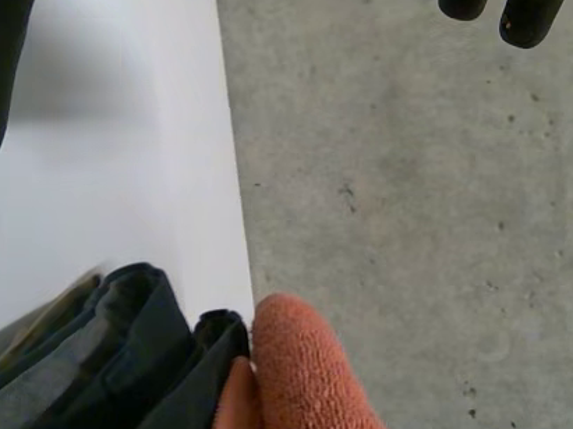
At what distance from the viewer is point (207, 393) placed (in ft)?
0.609

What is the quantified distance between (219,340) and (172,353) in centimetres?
2.0

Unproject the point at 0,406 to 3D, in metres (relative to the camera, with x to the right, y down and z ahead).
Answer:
(-0.077, 0.051, 0.153)

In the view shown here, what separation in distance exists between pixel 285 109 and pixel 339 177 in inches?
3.32

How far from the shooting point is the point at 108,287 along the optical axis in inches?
8.96

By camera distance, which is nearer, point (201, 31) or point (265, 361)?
point (265, 361)

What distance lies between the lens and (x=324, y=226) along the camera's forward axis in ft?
1.782

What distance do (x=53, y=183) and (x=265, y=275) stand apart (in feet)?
1.106

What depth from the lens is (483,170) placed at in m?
0.503

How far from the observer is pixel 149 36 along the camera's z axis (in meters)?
0.356

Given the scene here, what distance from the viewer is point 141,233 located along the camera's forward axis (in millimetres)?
329

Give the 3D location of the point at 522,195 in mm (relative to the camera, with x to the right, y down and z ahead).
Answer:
(217, -18, 501)

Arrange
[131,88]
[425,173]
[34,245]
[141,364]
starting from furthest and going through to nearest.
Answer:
1. [425,173]
2. [131,88]
3. [34,245]
4. [141,364]

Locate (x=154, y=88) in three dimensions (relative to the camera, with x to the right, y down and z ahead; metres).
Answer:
(-0.087, -0.084, 0.359)

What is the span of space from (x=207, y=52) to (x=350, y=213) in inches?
7.99

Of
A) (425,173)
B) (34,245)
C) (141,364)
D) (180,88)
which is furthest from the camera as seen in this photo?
(425,173)

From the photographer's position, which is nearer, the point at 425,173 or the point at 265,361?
the point at 265,361

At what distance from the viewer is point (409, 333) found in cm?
54.9

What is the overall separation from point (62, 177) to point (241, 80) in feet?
0.995

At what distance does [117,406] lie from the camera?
17.3 cm

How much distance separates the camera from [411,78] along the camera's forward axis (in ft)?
1.633

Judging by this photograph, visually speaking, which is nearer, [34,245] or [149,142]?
[34,245]

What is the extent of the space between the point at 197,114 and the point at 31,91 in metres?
0.212
